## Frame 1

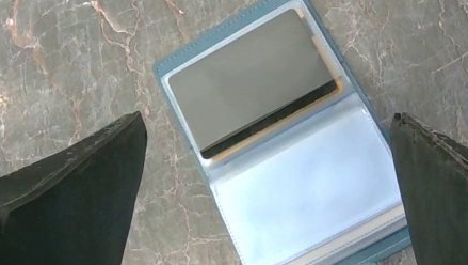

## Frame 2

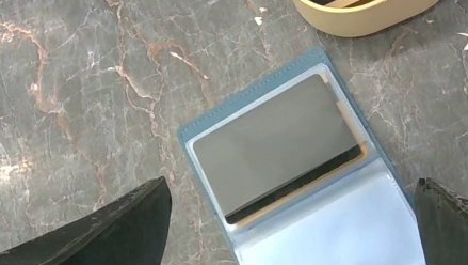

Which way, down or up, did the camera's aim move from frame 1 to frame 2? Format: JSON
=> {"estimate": "up"}
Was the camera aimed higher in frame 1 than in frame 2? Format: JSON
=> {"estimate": "no"}
